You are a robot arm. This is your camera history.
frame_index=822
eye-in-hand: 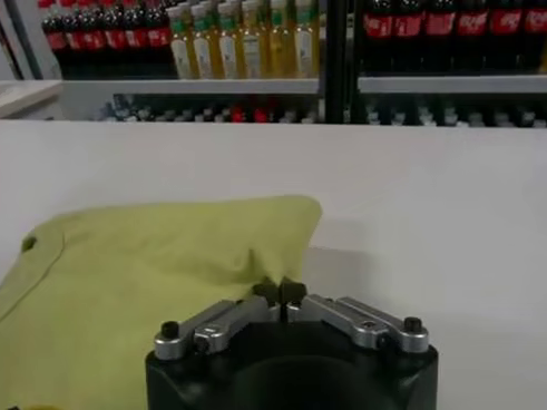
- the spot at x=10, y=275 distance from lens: 11.9 in.
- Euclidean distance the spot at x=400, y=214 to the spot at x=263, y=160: 7.4 in.
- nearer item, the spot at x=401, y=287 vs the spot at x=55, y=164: The spot at x=401, y=287.
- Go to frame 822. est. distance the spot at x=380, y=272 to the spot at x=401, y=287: 0.8 in.
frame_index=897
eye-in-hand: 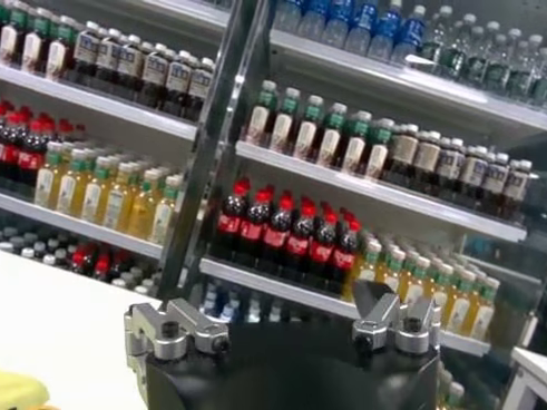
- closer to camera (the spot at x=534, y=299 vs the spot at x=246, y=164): The spot at x=534, y=299.
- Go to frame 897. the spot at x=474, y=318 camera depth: 43.1 in.
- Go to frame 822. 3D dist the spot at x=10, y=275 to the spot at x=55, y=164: 10.0 in.
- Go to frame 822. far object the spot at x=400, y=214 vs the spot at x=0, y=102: The spot at x=0, y=102.
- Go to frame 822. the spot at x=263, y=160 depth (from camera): 18.5 in.
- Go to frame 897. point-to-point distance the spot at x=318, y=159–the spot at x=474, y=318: 26.1 in.
